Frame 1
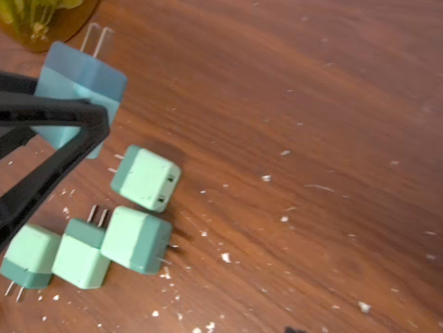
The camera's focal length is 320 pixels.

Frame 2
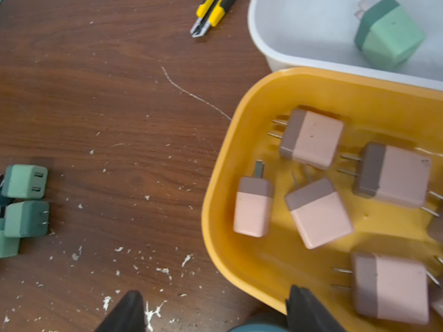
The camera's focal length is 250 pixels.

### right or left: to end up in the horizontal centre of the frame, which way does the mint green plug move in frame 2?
left

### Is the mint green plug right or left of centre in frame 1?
left

